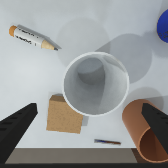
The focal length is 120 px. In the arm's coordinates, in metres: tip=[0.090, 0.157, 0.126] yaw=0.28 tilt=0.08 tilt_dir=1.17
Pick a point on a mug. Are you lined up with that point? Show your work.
Mug: at (138, 129)
Where the gripper would land: (86, 71)
Offset right in the picture ≈ 0.089 m
Offset up in the picture ≈ -0.089 m
Picture right, in the arm's axes = (cos(yaw), sin(yaw)) = (cos(0.28), sin(0.28)) = (0.961, 0.276)
Picture up, in the arm's axes = (-sin(yaw), cos(yaw)) = (-0.276, 0.961)
Move = offset right * picture right + offset up * picture up = 0.089 * (0.961, 0.276) + (-0.089) * (-0.276, 0.961) = (0.110, -0.061) m
New position = tip + move = (0.090, 0.157) + (0.110, -0.061) = (0.200, 0.096) m
Length of the move = sqrt(0.110^2 + (-0.061)^2) = 0.126 m
Lined up (within 0.02 m)? 0.126 >= 0.02, so no
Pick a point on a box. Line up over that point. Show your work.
Box: at (63, 116)
Where the gripper would land: (86, 71)
Offset right in the picture ≈ -0.048 m
Offset up in the picture ≈ -0.091 m
Picture right, in the arm's axes = (cos(yaw), sin(yaw)) = (cos(0.28), sin(0.28)) = (0.961, 0.276)
Picture up, in the arm's axes = (-sin(yaw), cos(yaw)) = (-0.276, 0.961)
Move = offset right * picture right + offset up * picture up = -0.048 * (0.961, 0.276) + (-0.091) * (-0.276, 0.961) = (-0.021, -0.101) m
New position = tip + move = (0.090, 0.157) + (-0.021, -0.101) = (0.069, 0.056) m
Length of the move = sqrt((-0.021)^2 + (-0.101)^2) = 0.103 m
Lined up before moving (within 0.02 m)? 0.103 >= 0.02, so no
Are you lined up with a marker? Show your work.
Marker: at (30, 38)
Where the gripper would land: (86, 71)
Offset right in the picture ≈ -0.099 m
Offset up in the picture ≈ 0.062 m
Picture right, in the arm's axes = (cos(yaw), sin(yaw)) = (cos(0.28), sin(0.28)) = (0.961, 0.276)
Picture up, in the arm's axes = (-sin(yaw), cos(yaw)) = (-0.276, 0.961)
Move = offset right * picture right + offset up * picture up = -0.099 * (0.961, 0.276) + 0.062 * (-0.276, 0.961) = (-0.112, 0.032) m
New position = tip + move = (0.090, 0.157) + (-0.112, 0.032) = (-0.022, 0.189) m
Length of the move = sqrt((-0.112)^2 + 0.032^2) = 0.116 m
Lined up (within 0.02 m)? 0.116 >= 0.02, so no
